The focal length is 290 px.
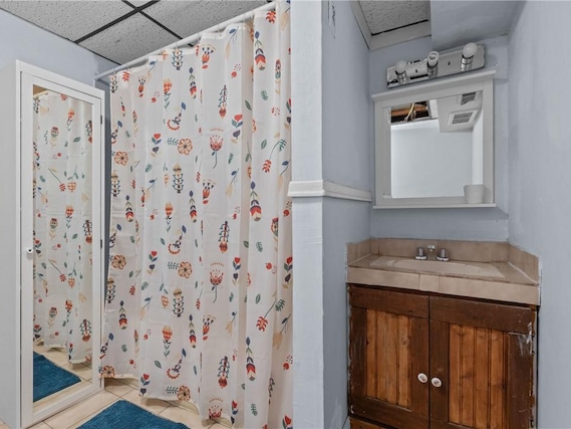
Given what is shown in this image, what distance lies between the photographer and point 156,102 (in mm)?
1837

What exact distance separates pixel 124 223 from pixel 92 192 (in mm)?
283

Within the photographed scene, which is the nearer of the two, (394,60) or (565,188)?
(565,188)

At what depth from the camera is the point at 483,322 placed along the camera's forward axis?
1.22 m

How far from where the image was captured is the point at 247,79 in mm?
1540

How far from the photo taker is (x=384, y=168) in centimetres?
194

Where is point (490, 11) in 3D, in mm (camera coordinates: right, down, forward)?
(973, -967, 1424)

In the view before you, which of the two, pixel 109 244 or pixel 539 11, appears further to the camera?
pixel 109 244

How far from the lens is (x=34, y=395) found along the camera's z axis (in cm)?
162

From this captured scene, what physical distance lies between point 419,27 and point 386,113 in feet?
1.68

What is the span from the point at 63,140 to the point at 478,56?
8.18 feet

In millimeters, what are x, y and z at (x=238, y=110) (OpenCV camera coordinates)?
(-253, -555, 1535)

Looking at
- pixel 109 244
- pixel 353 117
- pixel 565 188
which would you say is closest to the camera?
pixel 565 188

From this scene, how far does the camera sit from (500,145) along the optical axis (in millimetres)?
1652

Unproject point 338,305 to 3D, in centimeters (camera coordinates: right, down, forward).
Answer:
(25, 43, 138)

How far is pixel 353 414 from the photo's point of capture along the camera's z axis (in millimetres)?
1477

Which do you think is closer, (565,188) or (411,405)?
(565,188)

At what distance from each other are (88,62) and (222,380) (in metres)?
2.37

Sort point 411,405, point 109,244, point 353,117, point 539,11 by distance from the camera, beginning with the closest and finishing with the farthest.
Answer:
point 539,11
point 411,405
point 353,117
point 109,244

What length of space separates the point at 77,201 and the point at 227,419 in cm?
163

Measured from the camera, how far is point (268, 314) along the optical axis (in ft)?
4.69

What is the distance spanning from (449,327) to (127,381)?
6.82 feet

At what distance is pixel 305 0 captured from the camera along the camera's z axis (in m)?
1.16
